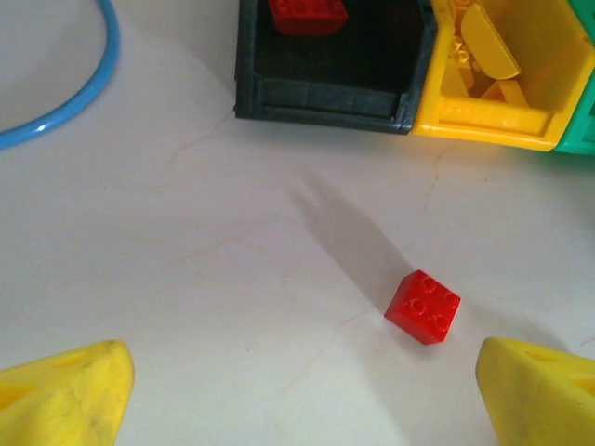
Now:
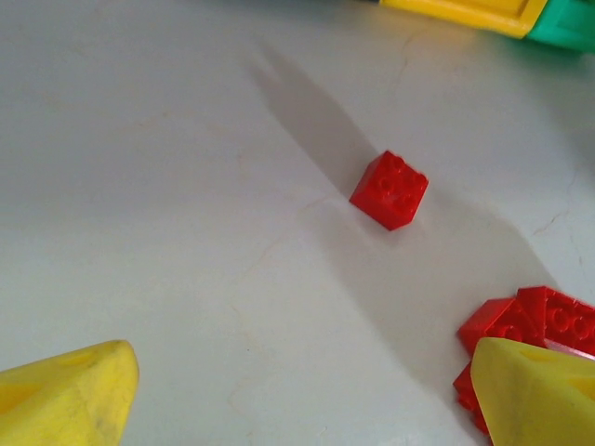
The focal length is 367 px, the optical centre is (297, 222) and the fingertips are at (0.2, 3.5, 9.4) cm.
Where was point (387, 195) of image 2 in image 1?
[419, 315]
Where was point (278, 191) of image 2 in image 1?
[318, 309]
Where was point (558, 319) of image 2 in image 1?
out of view
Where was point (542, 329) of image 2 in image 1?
out of view
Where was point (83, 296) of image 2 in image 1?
[147, 410]
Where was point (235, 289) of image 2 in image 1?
[277, 404]
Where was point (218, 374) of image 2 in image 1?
out of view
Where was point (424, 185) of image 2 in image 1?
[456, 303]
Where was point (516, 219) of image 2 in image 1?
[558, 330]
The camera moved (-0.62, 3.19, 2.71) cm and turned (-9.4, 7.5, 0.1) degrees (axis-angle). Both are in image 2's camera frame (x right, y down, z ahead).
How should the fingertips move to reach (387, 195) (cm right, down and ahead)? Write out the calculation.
Match in image 1: (419, 315)
Lens distortion: small
With the camera's turn undone = (419, 315) rotated by (9.4, -7.5, -0.1) degrees = (365, 251)
Parallax in y = 251 - 195 = 56 px
Pixels from centre = 251 - 222 = 29 px
Depth = (focal length * move down - pixels from centre * move ahead) / parallax = (367 * 3.19 - 29 * 2.71) / 56 = (1170.73 - 78.59) / 56 = 1092.14 / 56 = 19.5 cm
Right of the camera = (x - centre x) * depth / focal length = (387 - 297) * 19.5 / 367 = 4.8 cm
Down from the camera = (y - centre y) * depth / focal length = (195 - 222) * 19.5 / 367 = -1.4 cm
From the fingertips = (right, down, depth) - fingertips = (4.8, -1.4, 19.5) - (0.2, 3.5, 9.4) = (4.6, -4.9, 10.1) cm
Would closing now pinch that exact spot? no
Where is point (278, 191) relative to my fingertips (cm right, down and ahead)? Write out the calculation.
Match in image 1: (318, 309)
Lens distortion: small
With the camera's turn undone = (318, 309) rotated by (9.4, -7.5, -0.1) degrees = (270, 247)
Parallax in y = 247 - 191 = 56 px
Pixels from centre = 247 - 222 = 25 px
Depth = (focal length * move down - pixels from centre * move ahead) / parallax = (367 * 3.19 - 25 * 2.71) / 56 = (1170.73 - 67.75) / 56 = 1102.98 / 56 = 19.7 cm
Right of the camera = (x - centre x) * depth / focal length = (278 - 297) * 19.7 / 367 = -1.0 cm
Down from the camera = (y - centre y) * depth / focal length = (191 - 222) * 19.7 / 367 = -1.7 cm
From the fingertips = (right, down, depth) - fingertips = (-1.0, -1.7, 19.7) - (0.2, 3.5, 9.4) = (-1.2, -5.2, 10.3) cm
Would closing now pinch that exact spot? no
